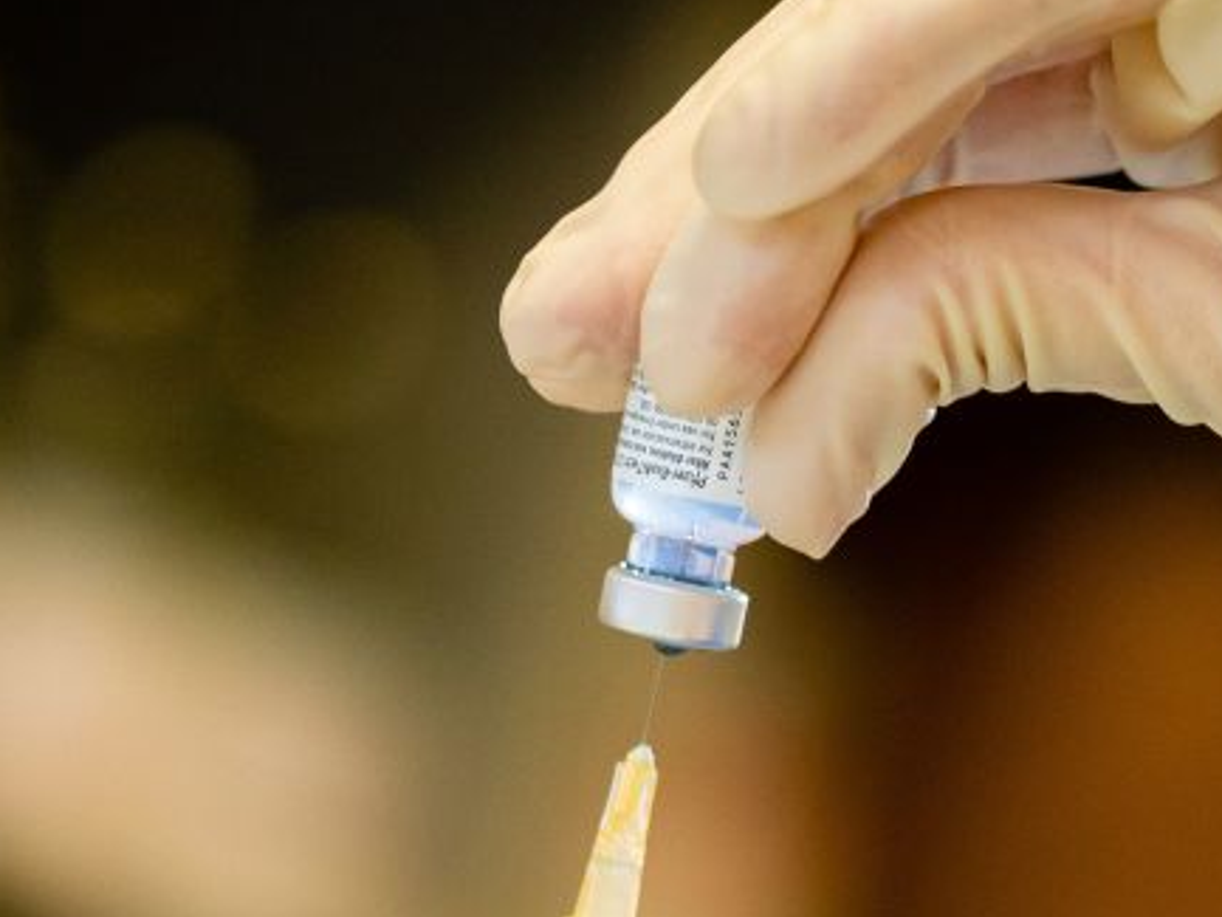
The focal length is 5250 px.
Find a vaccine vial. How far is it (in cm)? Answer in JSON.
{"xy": [678, 529], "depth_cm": 46.7}
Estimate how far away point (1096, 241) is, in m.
0.464
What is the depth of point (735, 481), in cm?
46.8
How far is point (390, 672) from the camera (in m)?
0.879
